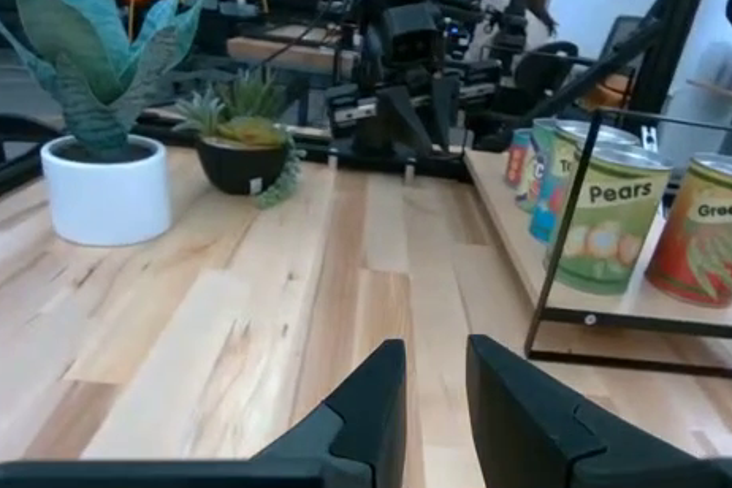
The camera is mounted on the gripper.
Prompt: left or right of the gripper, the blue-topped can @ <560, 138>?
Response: right

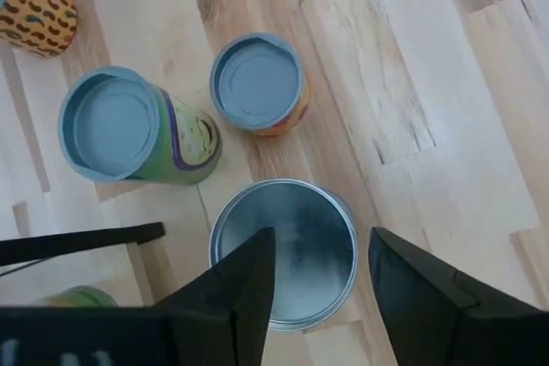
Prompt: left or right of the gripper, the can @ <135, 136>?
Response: left

